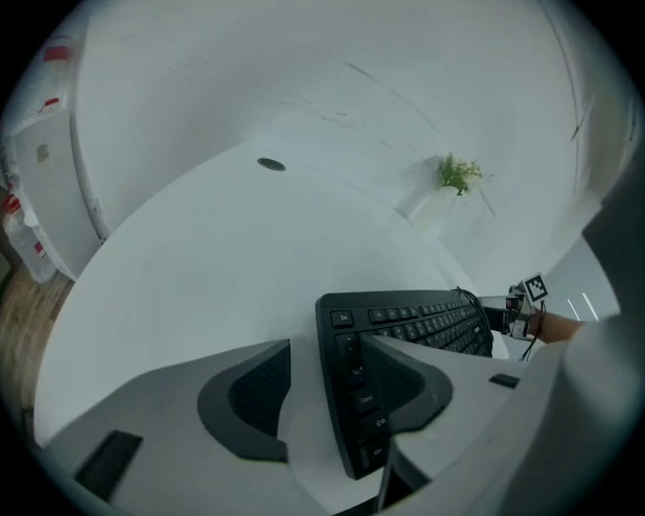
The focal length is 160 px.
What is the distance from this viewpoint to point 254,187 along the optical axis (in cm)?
23.8

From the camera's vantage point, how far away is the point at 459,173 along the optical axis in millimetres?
376

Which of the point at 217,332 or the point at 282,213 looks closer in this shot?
the point at 217,332

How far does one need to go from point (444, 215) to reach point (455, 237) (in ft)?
0.689

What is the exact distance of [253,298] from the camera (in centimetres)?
13.5

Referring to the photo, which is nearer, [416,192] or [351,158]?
[351,158]

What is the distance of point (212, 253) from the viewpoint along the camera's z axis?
0.463 feet

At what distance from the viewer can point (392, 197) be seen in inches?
20.83

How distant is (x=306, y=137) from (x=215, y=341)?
491 mm

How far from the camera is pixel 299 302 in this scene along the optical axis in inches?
5.98

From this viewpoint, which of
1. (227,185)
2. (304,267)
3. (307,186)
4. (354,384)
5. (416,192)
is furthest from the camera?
(416,192)

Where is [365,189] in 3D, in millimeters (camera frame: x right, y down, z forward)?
(145, -234, 501)

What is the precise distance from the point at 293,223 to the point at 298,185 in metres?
0.134

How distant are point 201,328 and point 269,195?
0.685ft

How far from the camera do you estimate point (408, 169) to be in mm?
455

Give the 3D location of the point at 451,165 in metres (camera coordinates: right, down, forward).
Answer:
(0.424, -0.311, 0.388)

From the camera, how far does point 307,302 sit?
0.513 ft

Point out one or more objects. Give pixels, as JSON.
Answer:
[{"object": "keyboard", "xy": [411, 320]}]
